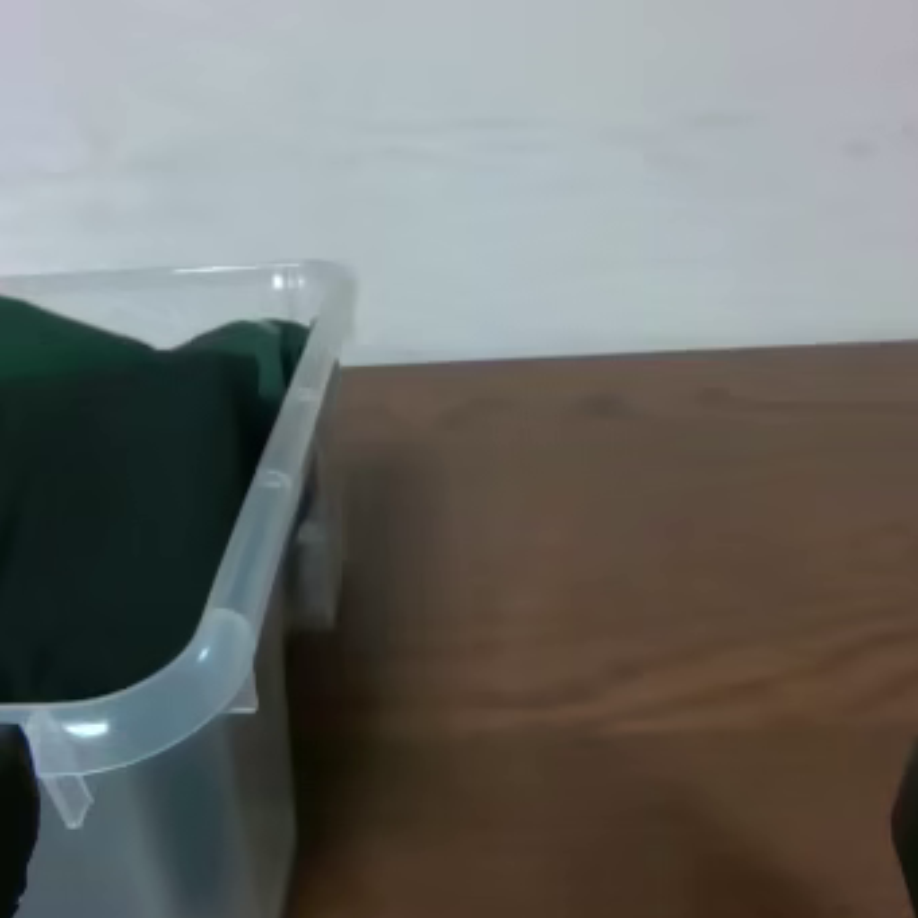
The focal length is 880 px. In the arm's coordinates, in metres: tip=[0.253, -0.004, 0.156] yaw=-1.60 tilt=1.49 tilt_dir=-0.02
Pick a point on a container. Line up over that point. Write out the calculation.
Container: pixel (259, 604)
Spot straight below the gripper: below the image
Offset right in the image ≈ -0.050 m
Offset up in the image ≈ 0.091 m
Image right, in the arm's axes = (cos(yaw), sin(yaw)) = (cos(-1.60), sin(-1.60)) = (-0.029, -1.000)
Image up, in the arm's axes = (-sin(yaw), cos(yaw)) = (1.000, -0.029)
Move = offset right × image right + offset up × image up = -0.050 × (-0.029, -1.000) + 0.091 × (1.000, -0.029) = (0.092, 0.047) m
Target = tip + move = (0.253, -0.004) + (0.092, 0.047) = (0.345, 0.043) m
Distance to move = √(0.092² + 0.047²) = 0.103 m
Lined up already (within 0.02 m)? 0.103 ≥ 0.02, so no
